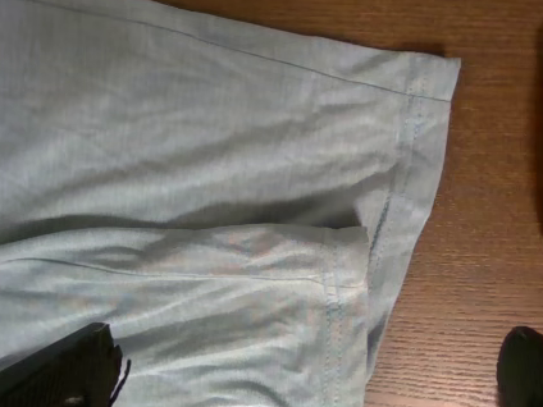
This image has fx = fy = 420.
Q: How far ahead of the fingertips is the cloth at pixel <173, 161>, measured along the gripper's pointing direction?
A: 12.2 centimeters
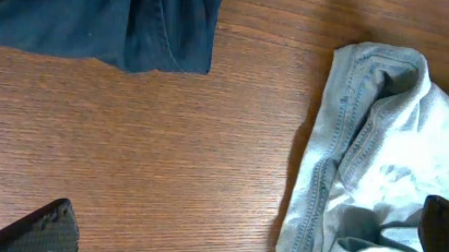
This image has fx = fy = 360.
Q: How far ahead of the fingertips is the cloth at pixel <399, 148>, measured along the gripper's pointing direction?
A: 8.3 centimeters
